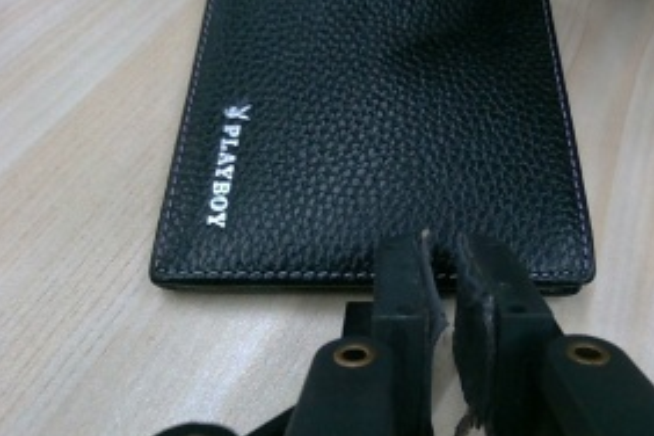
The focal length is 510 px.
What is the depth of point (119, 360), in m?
0.106
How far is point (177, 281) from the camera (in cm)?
10.8
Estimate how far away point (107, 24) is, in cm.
15.4
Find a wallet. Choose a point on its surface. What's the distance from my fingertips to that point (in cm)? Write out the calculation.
Where the fingertips would meet: pixel (441, 272), depth: about 11.4 cm
Wallet: pixel (376, 126), depth: about 11.2 cm
Ahead = object depth - fingertip depth = 11.2 - 11.4 = -0.2 cm
Right of the fingertips: about -1.5 cm
Down from the fingertips: about -3.3 cm
Distance = sqrt(ahead^2 + right^2 + down^2) = sqrt((-0.2)^2 + (-1.5)^2 + (-3.3)^2) = 3.6 cm
